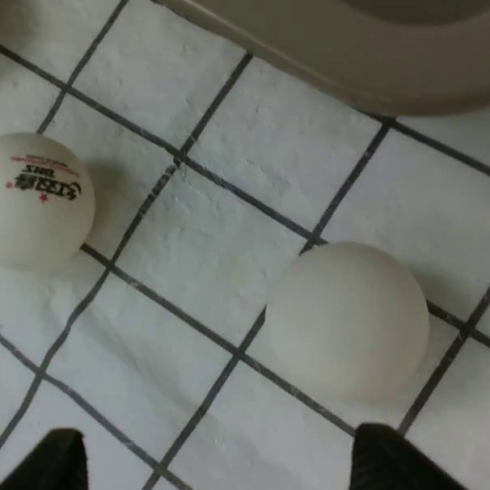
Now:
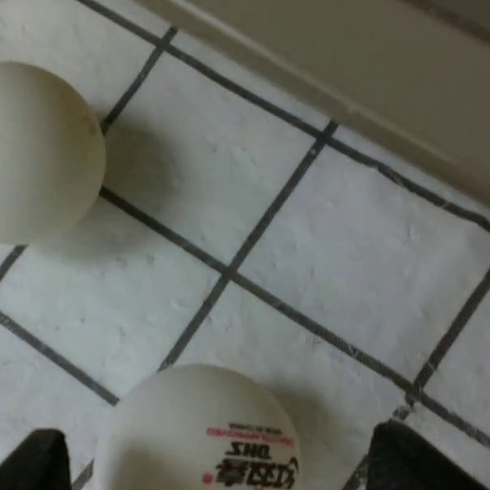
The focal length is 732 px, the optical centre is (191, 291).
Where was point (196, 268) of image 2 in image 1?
[45, 87]
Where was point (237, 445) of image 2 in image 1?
[30, 166]
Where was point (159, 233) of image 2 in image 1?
[21, 64]
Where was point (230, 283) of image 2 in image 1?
[67, 95]
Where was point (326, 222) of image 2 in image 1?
[131, 47]
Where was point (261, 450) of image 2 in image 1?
[47, 172]
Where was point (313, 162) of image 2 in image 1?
[125, 5]
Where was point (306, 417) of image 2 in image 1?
[111, 180]
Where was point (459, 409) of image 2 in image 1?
[209, 165]
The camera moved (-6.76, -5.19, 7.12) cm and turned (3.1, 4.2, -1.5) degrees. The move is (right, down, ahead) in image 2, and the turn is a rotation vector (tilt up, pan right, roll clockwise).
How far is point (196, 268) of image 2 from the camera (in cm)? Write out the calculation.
Same point in image 1: (45, 87)
Lens distortion: small
Without the rotation = (45, 87) rotated by (-3.1, -4.2, 1.5) degrees = (-4, 122)
Disparity in x = -4 - 196 = -200 px
Pixels from centre = -4 - 191 = -195 px
Depth = (focal length × move right - pixels from centre × move ahead) / disparity = (732 × (-6.76) - (-195) × 7.12) / (-200) = (-4948.32 - (-1388.4)) / (-200) = -3559.92 / (-200) = 17.8 cm
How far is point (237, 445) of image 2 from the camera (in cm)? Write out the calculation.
Same point in image 1: (30, 166)
Lens distortion: small
Without the rotation = (30, 166) rotated by (-3.1, -4.2, 1.5) degrees = (-23, 200)
Disparity in x = -23 - 237 = -260 px
Pixels from centre = -23 - 191 = -214 px
Depth = (focal length × move right - pixels from centre × move ahead) / disparity = (732 × (-6.76) - (-214) × 7.12) / (-260) = (-4948.32 - (-1523.68)) / (-260) = -3424.64 / (-260) = 13.2 cm
